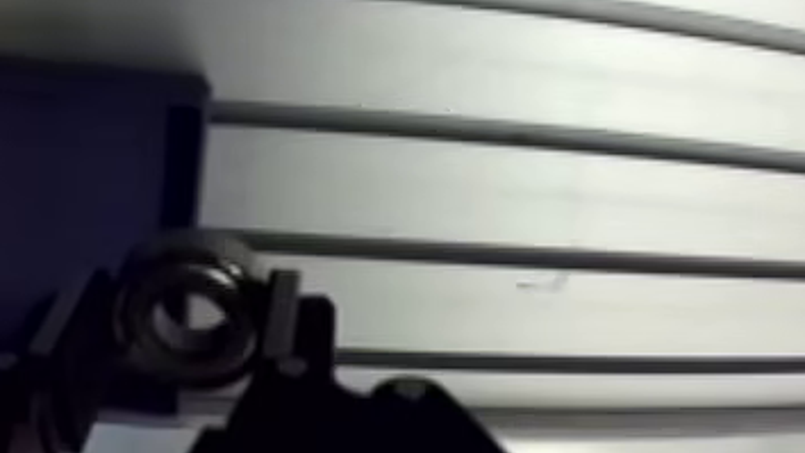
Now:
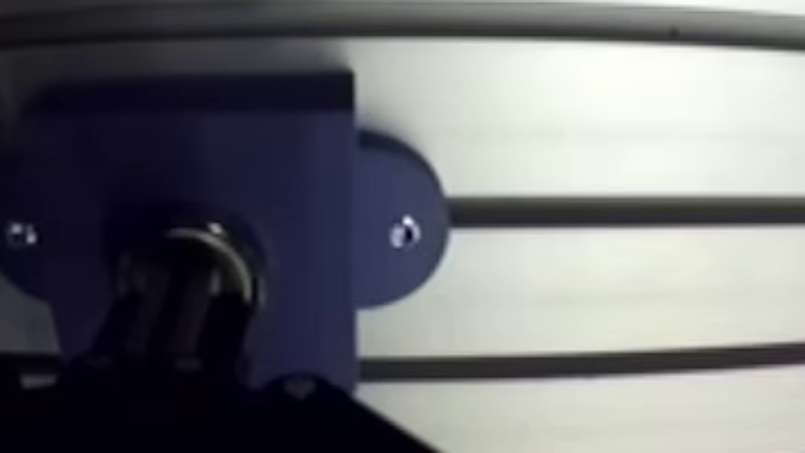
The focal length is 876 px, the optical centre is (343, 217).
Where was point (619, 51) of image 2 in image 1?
out of view
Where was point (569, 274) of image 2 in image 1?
out of view
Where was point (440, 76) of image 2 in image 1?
out of view
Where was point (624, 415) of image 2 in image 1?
out of view
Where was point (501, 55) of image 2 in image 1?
out of view
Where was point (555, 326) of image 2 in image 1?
out of view
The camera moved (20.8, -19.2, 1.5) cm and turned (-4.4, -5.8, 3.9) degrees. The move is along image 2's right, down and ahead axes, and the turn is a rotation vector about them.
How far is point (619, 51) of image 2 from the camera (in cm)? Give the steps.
Match in image 1: out of view, so can't triangulate
Depth by eye ≈ 19.6 cm
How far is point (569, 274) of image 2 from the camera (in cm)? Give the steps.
Match in image 1: out of view, so can't triangulate
Depth by eye ≈ 22.6 cm
